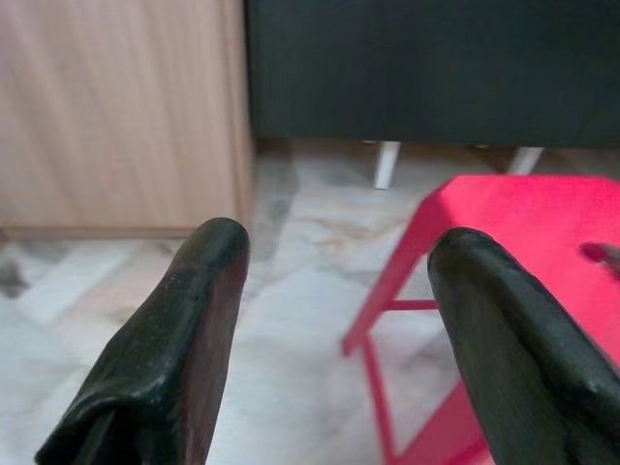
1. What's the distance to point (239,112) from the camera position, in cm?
66.4 centimeters
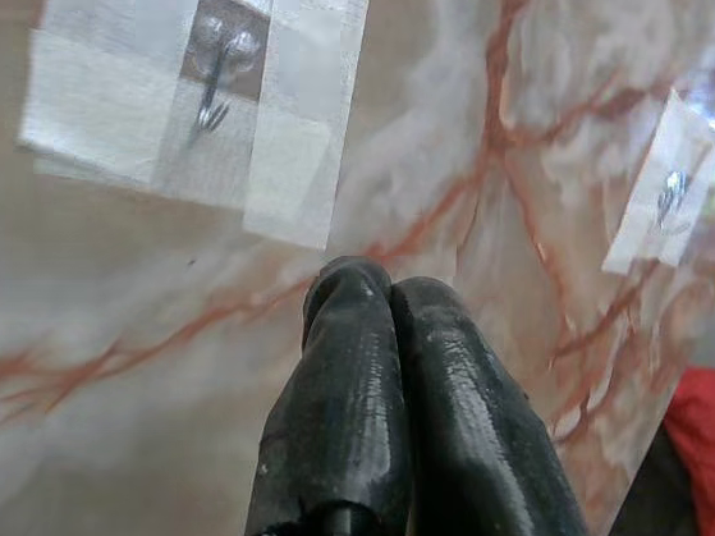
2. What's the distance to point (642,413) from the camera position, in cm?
41.7 centimeters
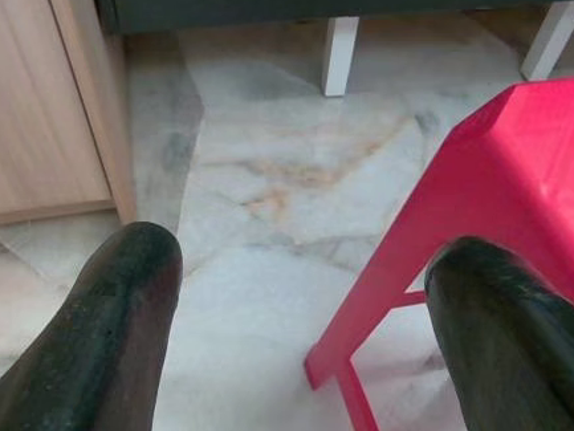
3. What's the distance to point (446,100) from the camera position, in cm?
97.3 centimeters
